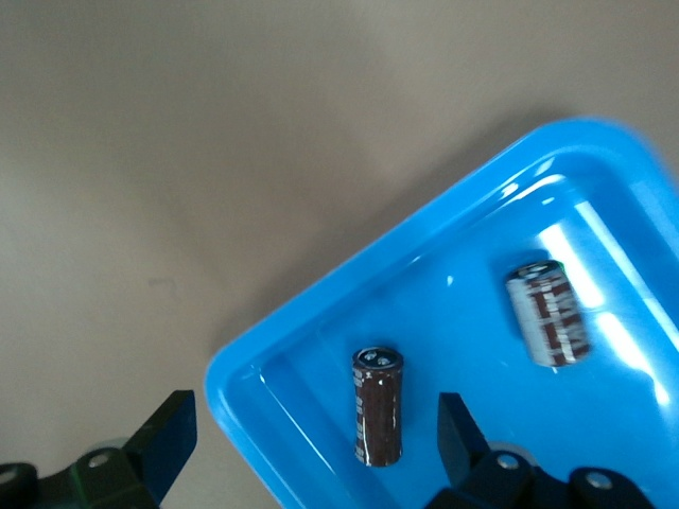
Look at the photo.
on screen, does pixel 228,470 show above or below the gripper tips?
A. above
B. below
B.
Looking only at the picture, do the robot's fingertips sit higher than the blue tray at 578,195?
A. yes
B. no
B.
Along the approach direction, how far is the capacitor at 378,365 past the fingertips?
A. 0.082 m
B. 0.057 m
B.
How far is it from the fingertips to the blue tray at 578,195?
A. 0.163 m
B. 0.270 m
A.
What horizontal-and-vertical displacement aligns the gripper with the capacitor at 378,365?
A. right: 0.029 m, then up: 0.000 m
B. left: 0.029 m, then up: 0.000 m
A.
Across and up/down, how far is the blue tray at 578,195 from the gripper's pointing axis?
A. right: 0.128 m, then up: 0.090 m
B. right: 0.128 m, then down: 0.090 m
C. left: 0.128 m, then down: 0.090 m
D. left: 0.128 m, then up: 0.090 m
A.
